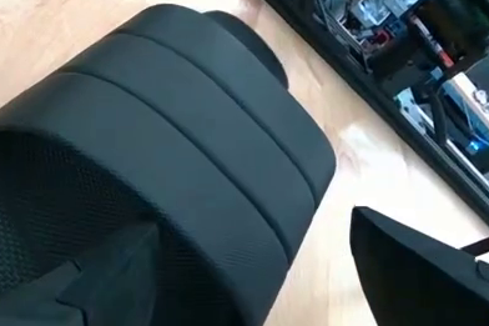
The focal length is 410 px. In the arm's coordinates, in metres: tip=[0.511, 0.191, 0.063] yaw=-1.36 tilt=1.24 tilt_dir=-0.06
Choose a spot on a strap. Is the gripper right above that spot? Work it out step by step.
Strap: pixel (225, 184)
Where the gripper would land: (246, 229)
Offset right in the picture ~ -0.010 m
Offset up in the picture ~ 0.010 m
Picture right, in the arm's axes = (cos(yaw), sin(yaw)) = (cos(-1.36), sin(-1.36)) = (0.209, -0.978)
Picture up, in the arm's axes = (-sin(yaw), cos(yaw)) = (0.978, 0.209)
Move = offset right * picture right + offset up * picture up = -0.010 * (0.209, -0.978) + 0.010 * (0.978, 0.209) = (0.008, 0.012) m
Target = tip + move = (0.511, 0.191) + (0.008, 0.012) = (0.519, 0.203) m
Distance to move = sqrt(0.008**2 + 0.012**2) = 0.014 m
Lined up (within 0.02 m)? 0.014 < 0.02, so yes
